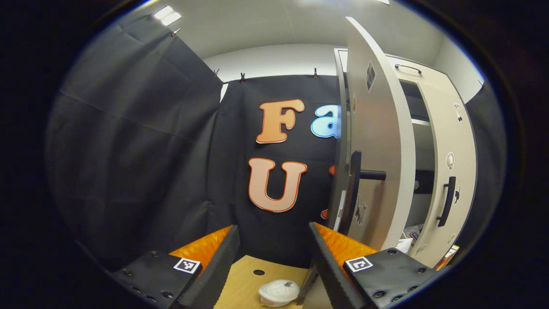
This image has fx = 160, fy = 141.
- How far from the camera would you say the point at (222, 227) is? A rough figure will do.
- about 32 inches
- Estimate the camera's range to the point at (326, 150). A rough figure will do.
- about 31 inches
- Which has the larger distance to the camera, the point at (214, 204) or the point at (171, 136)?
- the point at (214, 204)
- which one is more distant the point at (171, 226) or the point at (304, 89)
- the point at (304, 89)
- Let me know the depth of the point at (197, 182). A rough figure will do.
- about 30 inches
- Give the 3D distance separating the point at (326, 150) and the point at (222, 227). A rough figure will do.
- about 32 inches
